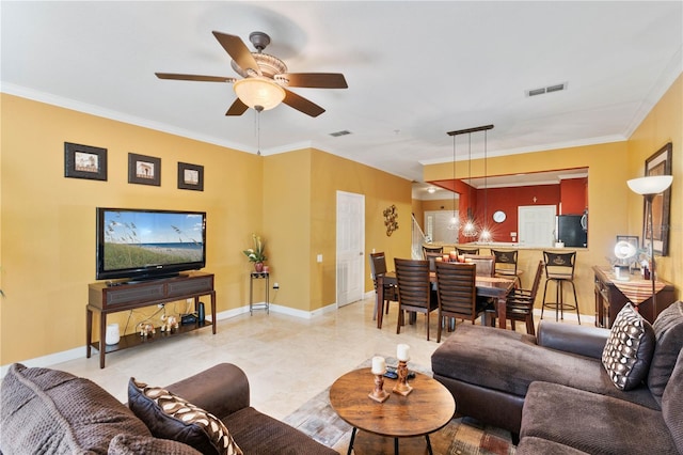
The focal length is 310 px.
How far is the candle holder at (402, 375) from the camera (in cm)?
194.2
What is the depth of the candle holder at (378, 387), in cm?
183.5
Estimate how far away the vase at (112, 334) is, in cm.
344.2
